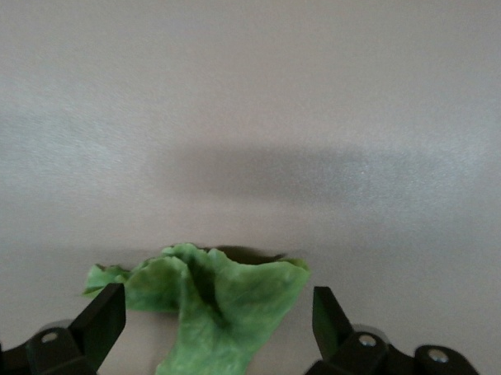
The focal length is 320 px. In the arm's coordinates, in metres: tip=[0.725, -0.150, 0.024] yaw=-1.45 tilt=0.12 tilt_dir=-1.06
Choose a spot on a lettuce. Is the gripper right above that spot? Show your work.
Lettuce: pixel (212, 305)
Going straight down, the gripper lands at: (219, 298)
Gap right in the picture ≈ -0.003 m
Gap up in the picture ≈ -0.006 m
Picture right, in the arm's axes = (cos(yaw), sin(yaw)) = (cos(-1.45), sin(-1.45)) = (0.121, -0.993)
Picture up, in the arm's axes = (-sin(yaw), cos(yaw)) = (0.993, 0.121)
Move = gap right × picture right + gap up × picture up = -0.003 × (0.121, -0.993) + (-0.006) × (0.993, 0.121) = (-0.006, 0.002) m
Target = tip + move = (0.725, -0.150) + (-0.006, 0.002) = (0.719, -0.148) m
Distance to move = √((-0.006)² + 0.002²) = 0.006 m
Lined up (within 0.02 m)? 0.006 < 0.02, so yes
